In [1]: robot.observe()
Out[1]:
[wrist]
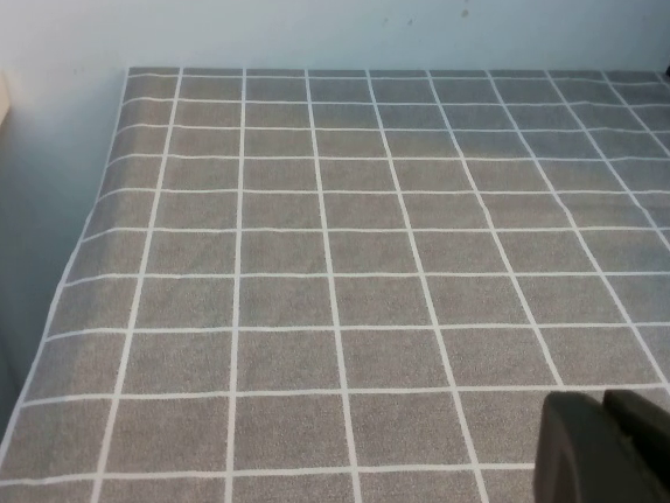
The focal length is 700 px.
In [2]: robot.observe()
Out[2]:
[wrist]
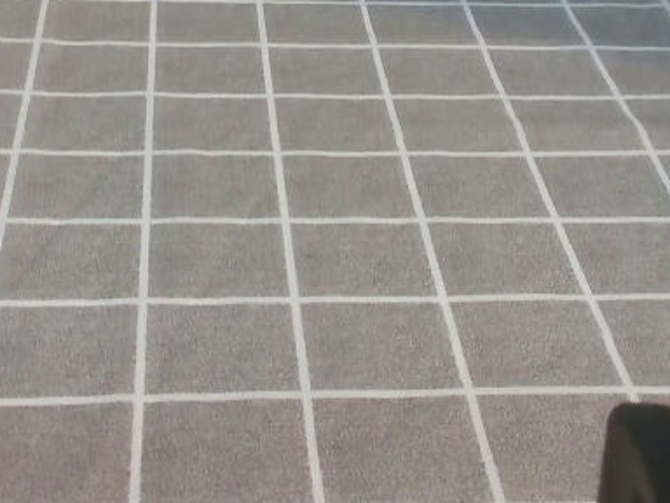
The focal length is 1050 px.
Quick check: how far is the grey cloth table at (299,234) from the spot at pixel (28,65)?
15.0 cm
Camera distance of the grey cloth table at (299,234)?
36.4 cm
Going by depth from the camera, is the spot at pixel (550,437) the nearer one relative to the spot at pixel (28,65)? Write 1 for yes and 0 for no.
1
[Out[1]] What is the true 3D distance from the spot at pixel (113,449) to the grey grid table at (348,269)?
15.3 cm
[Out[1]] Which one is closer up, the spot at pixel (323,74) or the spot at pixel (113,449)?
The spot at pixel (113,449)
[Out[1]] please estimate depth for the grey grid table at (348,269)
37.5 cm
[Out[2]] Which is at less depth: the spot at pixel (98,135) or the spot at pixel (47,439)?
The spot at pixel (47,439)
